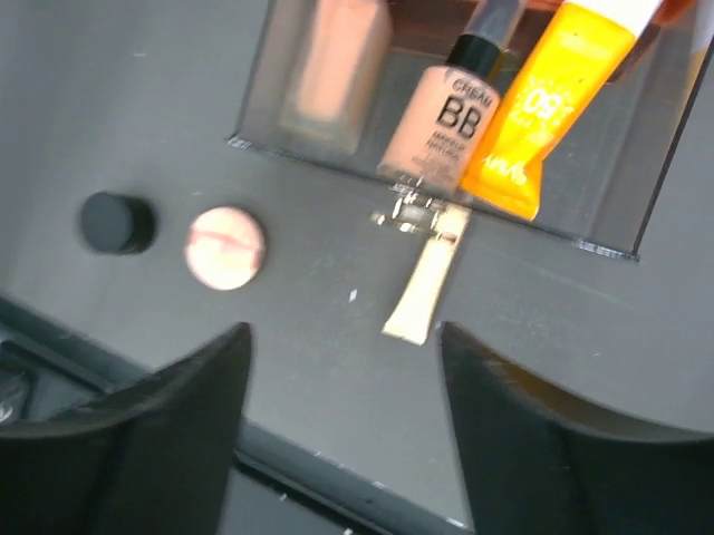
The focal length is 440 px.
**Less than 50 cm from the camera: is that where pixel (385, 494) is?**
yes

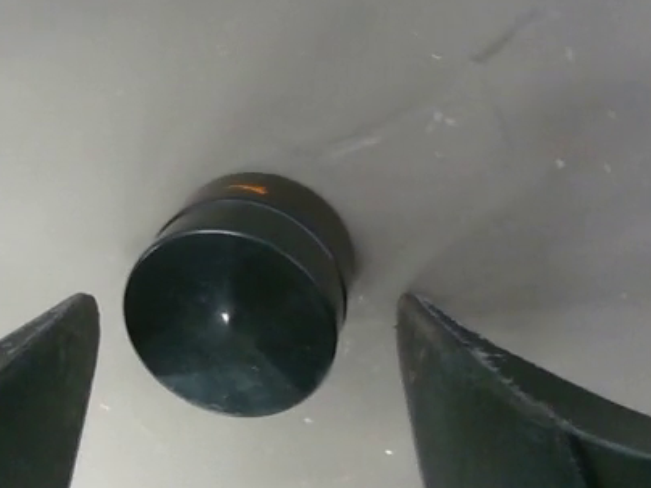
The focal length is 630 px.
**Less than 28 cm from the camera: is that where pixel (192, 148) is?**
yes

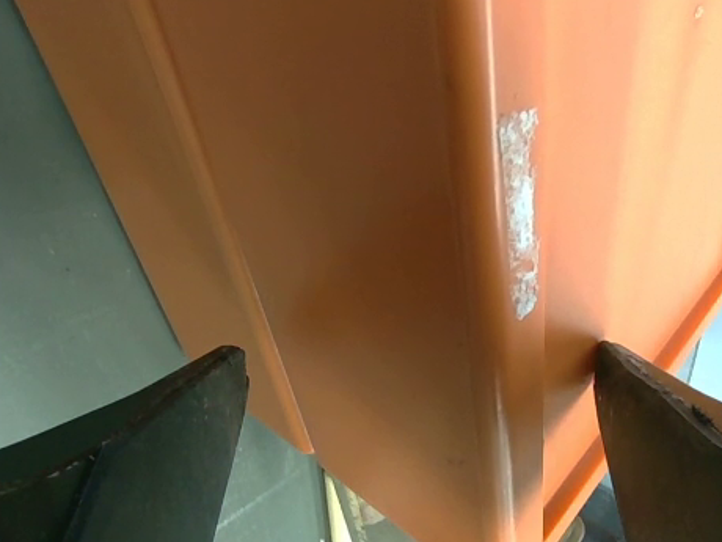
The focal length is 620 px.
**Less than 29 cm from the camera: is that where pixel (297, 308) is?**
yes

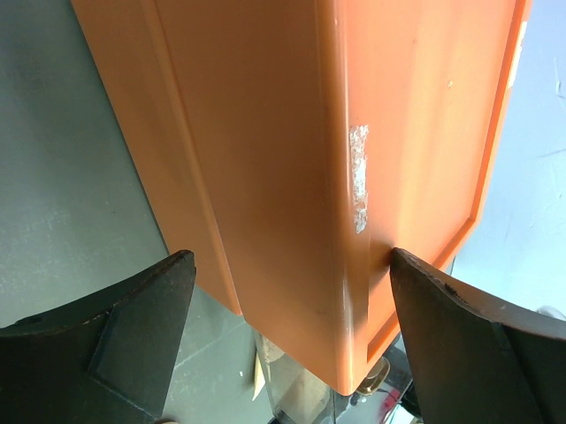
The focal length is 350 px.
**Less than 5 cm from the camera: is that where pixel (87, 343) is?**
no

